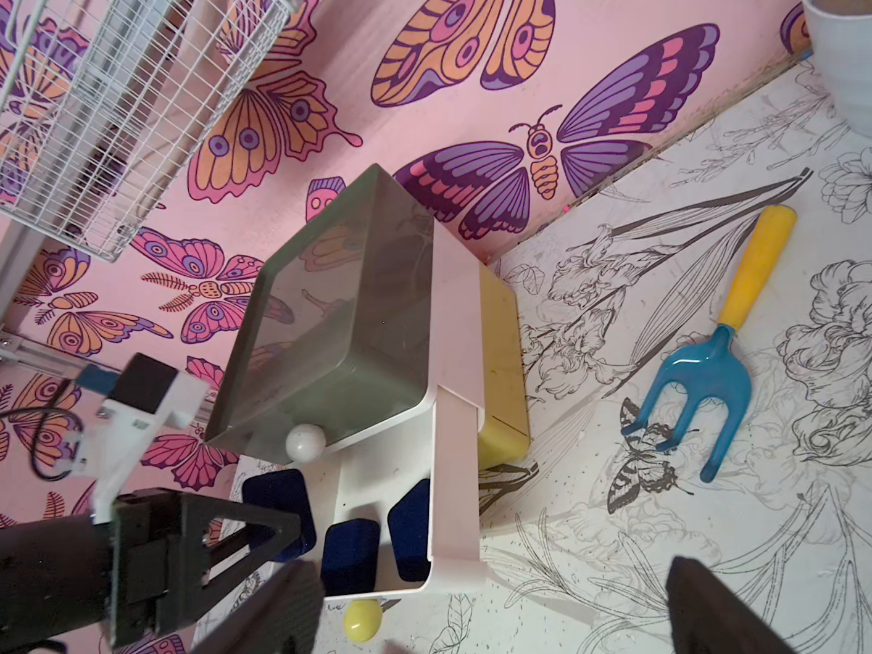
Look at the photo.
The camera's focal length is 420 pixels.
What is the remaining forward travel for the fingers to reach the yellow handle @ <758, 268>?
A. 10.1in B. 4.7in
A. 10.1in
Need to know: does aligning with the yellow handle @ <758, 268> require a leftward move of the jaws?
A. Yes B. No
B. No
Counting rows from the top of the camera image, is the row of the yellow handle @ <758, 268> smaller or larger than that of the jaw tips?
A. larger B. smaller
B. smaller
